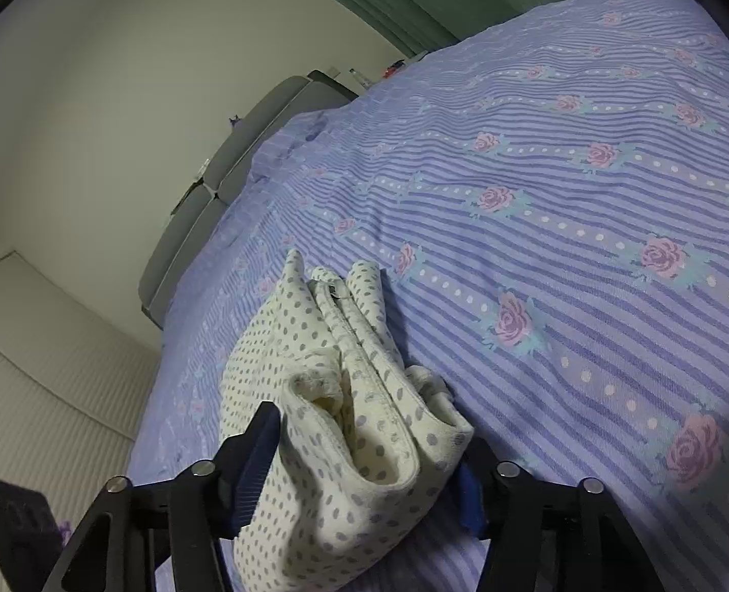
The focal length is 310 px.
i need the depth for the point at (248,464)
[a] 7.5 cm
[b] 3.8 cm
a
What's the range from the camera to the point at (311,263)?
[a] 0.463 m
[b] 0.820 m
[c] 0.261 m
c
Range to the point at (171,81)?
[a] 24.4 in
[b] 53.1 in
b
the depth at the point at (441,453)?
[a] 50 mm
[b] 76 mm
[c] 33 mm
b
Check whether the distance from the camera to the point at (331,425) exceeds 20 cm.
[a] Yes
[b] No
b
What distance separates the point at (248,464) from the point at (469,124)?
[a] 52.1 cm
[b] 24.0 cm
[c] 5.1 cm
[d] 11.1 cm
b
